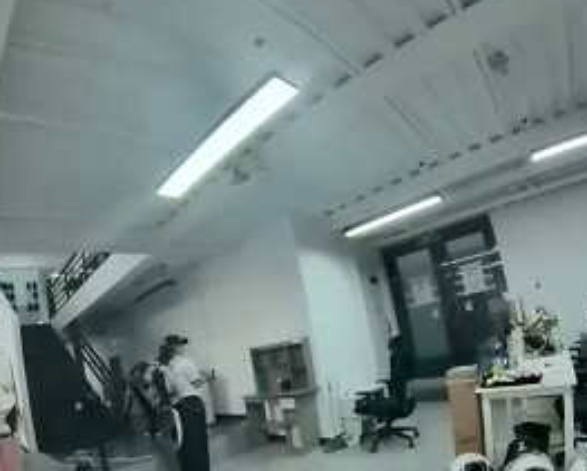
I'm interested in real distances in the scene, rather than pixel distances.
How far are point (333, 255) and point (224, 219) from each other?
1626mm

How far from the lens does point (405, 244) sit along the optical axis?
608.4cm

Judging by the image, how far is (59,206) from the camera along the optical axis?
106.36 inches

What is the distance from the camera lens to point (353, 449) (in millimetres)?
3259

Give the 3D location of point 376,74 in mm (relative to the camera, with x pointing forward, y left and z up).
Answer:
(2416, -576, 1092)

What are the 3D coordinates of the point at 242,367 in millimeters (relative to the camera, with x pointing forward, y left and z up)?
(4357, 653, -1776)

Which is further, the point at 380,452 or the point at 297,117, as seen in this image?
the point at 380,452

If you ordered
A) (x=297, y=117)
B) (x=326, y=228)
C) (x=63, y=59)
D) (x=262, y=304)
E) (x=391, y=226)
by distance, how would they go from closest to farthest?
(x=63, y=59), (x=297, y=117), (x=262, y=304), (x=326, y=228), (x=391, y=226)

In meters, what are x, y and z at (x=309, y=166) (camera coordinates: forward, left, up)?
(3.485, -0.157, 0.668)

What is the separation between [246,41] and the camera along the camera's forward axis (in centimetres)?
194.6

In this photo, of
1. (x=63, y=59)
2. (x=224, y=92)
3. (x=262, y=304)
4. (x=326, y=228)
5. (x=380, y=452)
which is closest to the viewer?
(x=63, y=59)

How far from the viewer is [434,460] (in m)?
2.605

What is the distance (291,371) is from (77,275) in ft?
13.513

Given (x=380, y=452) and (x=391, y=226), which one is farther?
(x=391, y=226)

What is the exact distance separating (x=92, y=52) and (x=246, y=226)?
3036 millimetres

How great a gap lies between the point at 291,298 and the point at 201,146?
8.133ft

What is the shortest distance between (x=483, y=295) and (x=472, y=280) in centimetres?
29.5

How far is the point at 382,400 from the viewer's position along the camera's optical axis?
3.342 meters

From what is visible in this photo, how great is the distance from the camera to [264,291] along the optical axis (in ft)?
14.261

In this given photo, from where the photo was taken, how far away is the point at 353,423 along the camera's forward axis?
363.9 centimetres

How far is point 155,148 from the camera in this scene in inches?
99.72

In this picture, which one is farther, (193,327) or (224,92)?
(193,327)

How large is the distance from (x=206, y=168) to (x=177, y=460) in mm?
2918
